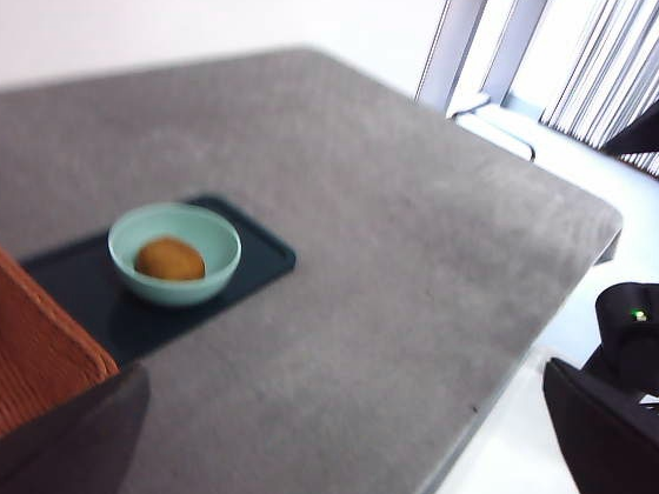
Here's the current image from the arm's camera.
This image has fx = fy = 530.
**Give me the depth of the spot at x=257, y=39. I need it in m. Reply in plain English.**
I'd estimate 1.120 m.

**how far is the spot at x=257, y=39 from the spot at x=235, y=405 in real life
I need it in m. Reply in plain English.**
About 0.871 m, straight-line.

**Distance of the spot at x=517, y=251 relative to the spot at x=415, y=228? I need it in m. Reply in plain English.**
Roughly 0.152 m in a straight line.

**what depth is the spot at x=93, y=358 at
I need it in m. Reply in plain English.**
Roughly 0.391 m.

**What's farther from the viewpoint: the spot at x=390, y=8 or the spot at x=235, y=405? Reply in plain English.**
The spot at x=390, y=8, I'd say.

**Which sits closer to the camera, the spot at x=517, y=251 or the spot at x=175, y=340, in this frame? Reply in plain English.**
The spot at x=175, y=340 is the nearer one.

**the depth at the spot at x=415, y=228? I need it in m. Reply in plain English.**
That's 0.741 m.

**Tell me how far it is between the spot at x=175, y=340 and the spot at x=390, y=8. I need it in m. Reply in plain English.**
Looks like 1.231 m.

